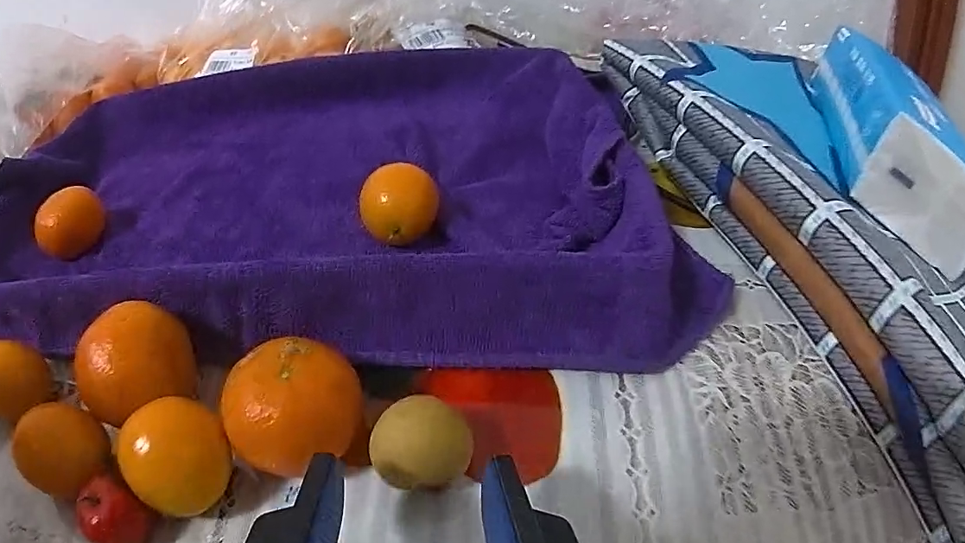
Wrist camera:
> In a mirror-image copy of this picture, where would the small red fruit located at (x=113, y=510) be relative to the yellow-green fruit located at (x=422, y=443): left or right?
right
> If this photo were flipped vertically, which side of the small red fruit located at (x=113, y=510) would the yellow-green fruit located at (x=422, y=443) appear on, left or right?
right
